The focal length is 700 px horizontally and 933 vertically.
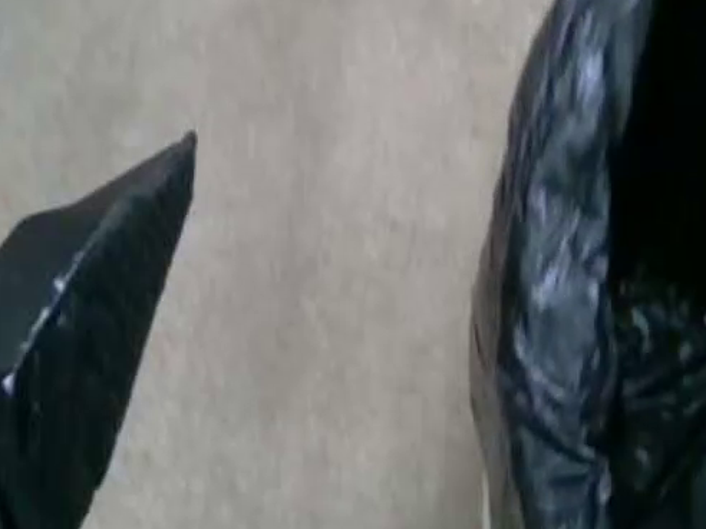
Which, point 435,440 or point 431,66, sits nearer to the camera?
point 435,440

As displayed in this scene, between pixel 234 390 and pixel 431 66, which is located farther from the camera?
pixel 431 66

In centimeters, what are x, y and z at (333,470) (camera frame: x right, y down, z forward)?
(-0.9, 8.2, 38.7)

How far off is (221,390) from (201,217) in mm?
80

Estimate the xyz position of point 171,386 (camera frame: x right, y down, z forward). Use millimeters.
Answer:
(-99, 50, 402)

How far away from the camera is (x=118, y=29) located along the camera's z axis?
46.8 cm

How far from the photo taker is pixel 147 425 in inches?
15.63

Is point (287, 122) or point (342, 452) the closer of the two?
point (342, 452)

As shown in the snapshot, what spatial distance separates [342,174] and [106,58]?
0.17m

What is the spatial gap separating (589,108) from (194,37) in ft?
1.23

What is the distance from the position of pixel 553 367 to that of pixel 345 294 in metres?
0.29

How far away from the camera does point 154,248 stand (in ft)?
0.35

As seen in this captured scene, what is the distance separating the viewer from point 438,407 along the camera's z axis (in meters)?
0.39

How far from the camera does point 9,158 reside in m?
0.44

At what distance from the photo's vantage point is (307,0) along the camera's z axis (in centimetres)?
47.2

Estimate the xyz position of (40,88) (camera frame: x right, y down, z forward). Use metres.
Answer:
(-0.197, -0.085, 0.455)

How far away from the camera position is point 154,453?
39.3 centimetres

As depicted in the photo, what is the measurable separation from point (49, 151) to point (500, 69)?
286 millimetres

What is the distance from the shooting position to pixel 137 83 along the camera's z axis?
1.494 feet

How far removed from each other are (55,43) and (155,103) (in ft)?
0.25

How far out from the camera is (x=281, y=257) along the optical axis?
1.377 ft
